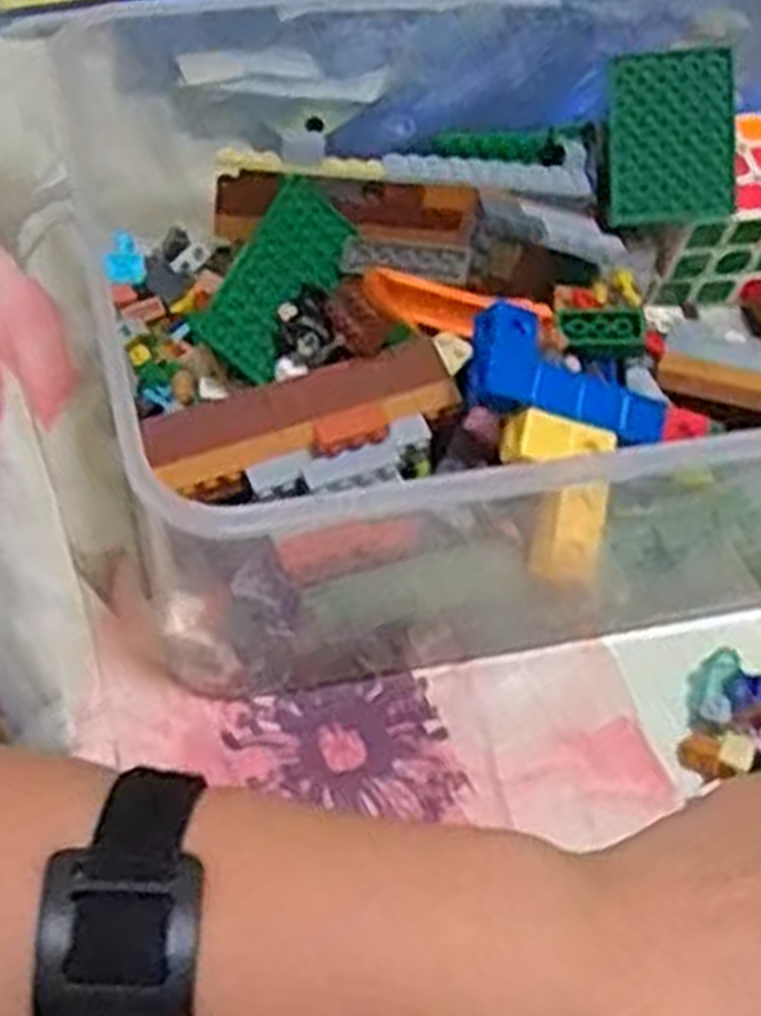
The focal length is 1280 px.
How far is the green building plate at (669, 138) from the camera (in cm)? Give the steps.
Endpoints: (669, 50), (669, 227)
True span ≈ 6.7 cm
Span in pixels = 227 − 50 = 177 px
Depth = focal length × true span / span in pixels = 1280 × 6.7 / 177 = 48.5 cm
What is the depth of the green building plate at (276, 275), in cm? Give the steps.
Endpoints: (330, 201), (224, 365)
True span ≈ 7.3 cm
Span in pixels = √((330 − 224)² + (365 − 201)²) = 195 px
Depth = focal length × true span / span in pixels = 1280 × 7.3 / 195 = 47.9 cm
